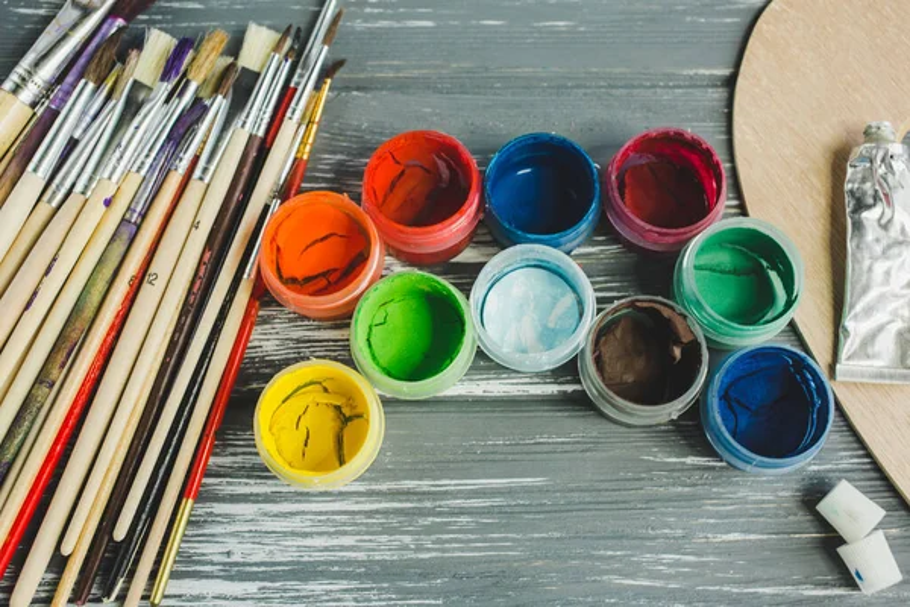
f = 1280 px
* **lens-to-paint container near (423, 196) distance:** 423 millimeters
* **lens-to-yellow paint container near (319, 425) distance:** 406 millimeters
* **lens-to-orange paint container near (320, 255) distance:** 416 millimeters
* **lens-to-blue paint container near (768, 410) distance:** 402 millimeters
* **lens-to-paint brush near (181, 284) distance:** 404 millimeters
